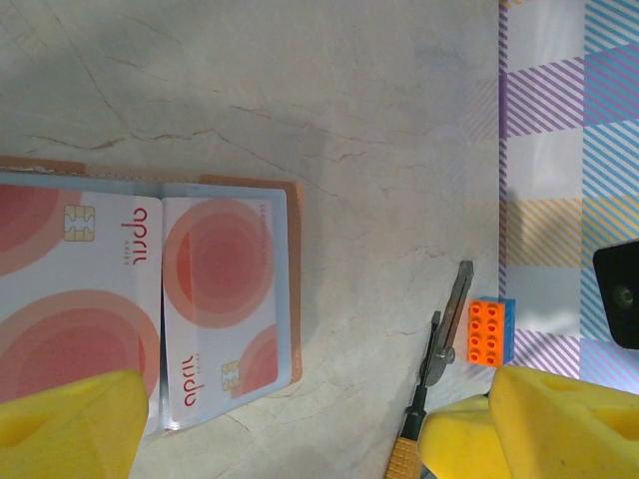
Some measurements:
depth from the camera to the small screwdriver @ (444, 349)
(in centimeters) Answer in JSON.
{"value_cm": 34.5}

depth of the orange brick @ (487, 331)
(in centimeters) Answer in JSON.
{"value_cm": 39.3}

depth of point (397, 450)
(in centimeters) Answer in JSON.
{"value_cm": 28.7}

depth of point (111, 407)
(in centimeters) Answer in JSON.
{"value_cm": 7.9}

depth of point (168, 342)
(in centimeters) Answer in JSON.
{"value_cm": 14.6}

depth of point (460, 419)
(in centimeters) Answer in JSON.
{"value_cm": 12.0}

